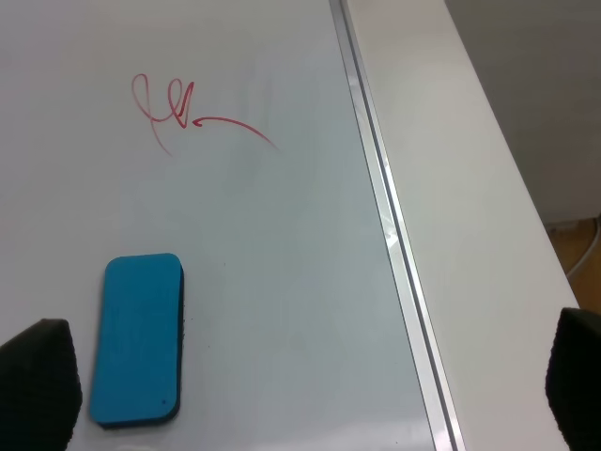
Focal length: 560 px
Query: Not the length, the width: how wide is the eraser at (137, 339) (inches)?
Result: I'd say 2 in.
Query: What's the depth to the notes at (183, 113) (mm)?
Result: 530 mm or so.
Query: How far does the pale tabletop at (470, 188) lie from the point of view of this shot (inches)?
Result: 19 in, roughly.
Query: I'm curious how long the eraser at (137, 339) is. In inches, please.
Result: It comes to about 5 in.
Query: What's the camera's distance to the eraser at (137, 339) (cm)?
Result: It's roughly 39 cm from the lens.
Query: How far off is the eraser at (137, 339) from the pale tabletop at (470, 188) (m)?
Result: Best guess: 0.29 m.
